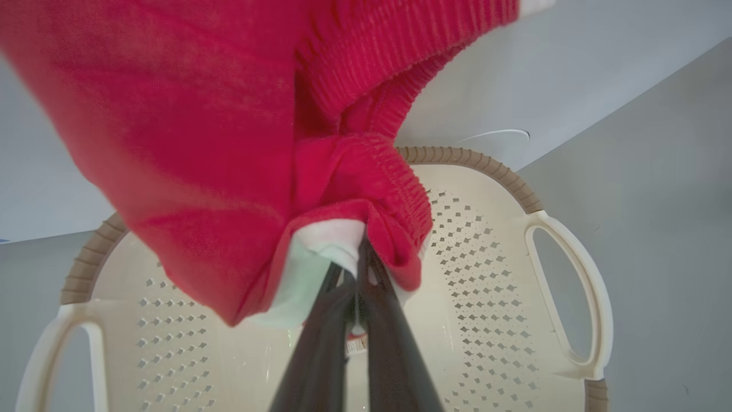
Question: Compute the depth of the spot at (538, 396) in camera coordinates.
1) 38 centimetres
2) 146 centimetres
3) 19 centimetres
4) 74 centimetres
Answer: 3

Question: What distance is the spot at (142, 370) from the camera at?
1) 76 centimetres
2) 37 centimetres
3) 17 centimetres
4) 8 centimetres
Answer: 3

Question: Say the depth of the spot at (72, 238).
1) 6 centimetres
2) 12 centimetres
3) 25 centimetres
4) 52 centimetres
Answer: 3

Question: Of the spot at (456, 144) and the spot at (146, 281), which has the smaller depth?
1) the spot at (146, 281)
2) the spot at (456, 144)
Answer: 1

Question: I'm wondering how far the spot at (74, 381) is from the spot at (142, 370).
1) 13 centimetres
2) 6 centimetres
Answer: 1

